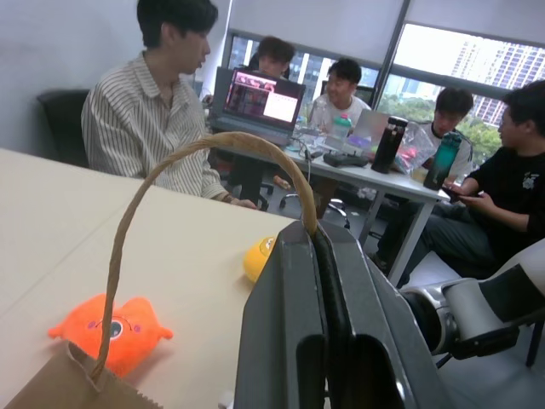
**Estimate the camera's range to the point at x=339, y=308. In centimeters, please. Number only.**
6.3

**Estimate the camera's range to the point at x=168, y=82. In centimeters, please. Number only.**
92.6

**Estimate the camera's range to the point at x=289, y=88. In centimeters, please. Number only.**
113.8

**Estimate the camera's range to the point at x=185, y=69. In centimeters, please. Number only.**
90.6

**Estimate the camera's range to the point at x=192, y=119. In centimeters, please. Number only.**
103.3

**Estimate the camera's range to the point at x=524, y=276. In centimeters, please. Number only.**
30.9

